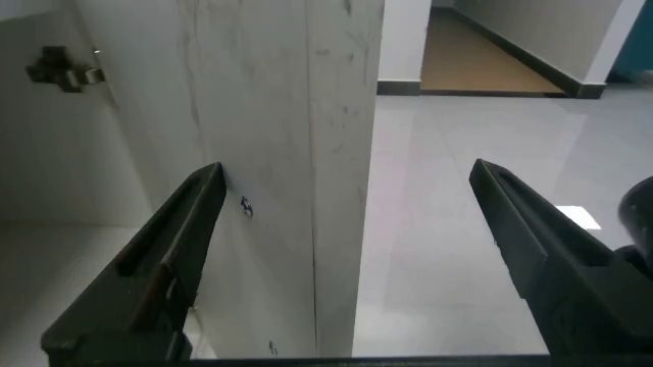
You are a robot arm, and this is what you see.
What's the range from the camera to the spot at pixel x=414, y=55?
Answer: 150.4 centimeters
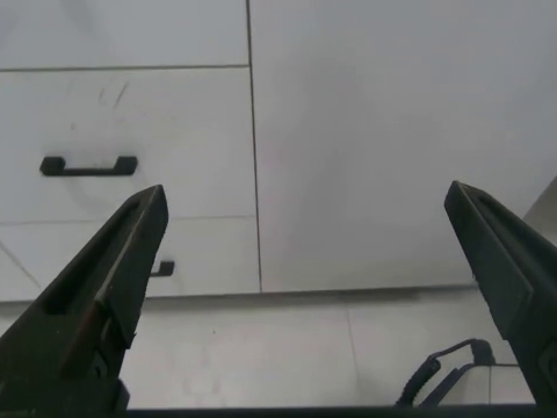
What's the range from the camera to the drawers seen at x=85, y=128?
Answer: 39.3 centimeters
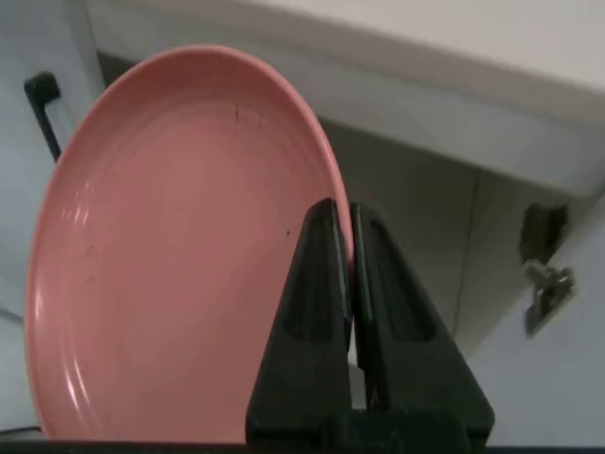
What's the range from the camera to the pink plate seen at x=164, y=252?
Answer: 17.4 centimeters
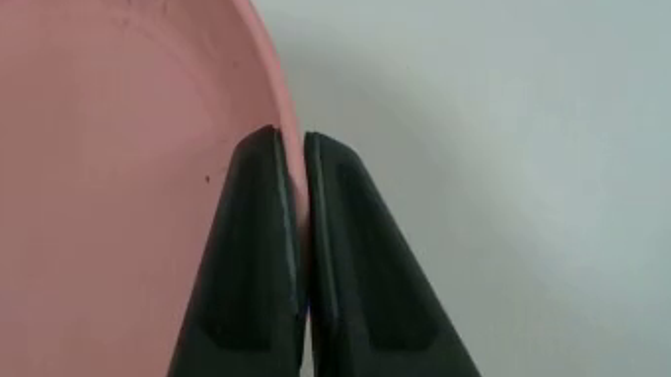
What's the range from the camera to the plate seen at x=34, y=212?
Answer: 16.1 centimeters
